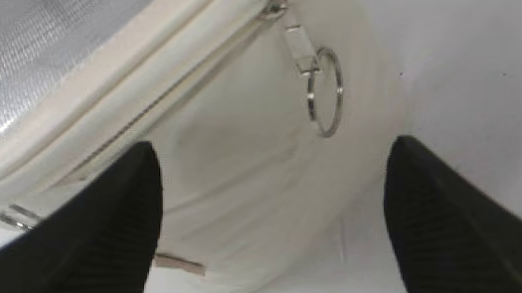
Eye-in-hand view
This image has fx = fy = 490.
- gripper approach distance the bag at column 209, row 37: 2 cm
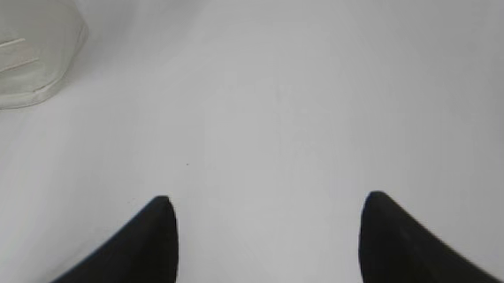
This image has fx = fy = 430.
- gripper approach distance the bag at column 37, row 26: 30 cm
